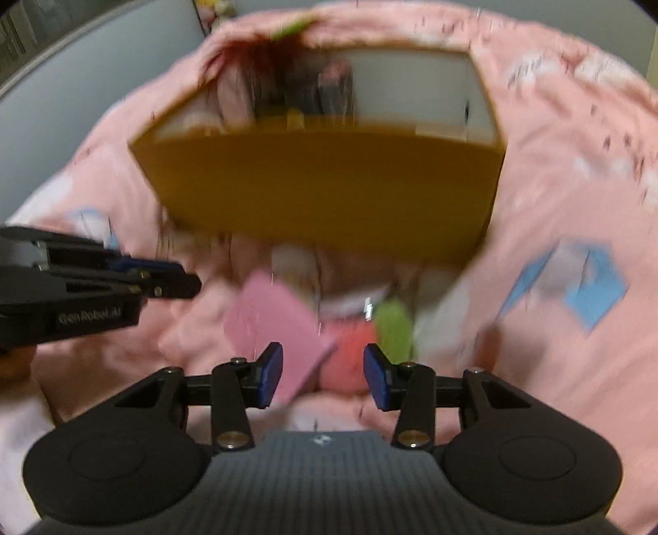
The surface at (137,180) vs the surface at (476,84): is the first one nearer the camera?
no

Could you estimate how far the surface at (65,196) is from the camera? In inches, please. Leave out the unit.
10.2

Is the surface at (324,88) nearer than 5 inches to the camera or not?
no

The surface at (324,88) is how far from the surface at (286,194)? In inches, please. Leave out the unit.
6.1

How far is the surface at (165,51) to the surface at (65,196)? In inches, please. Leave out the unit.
73.1

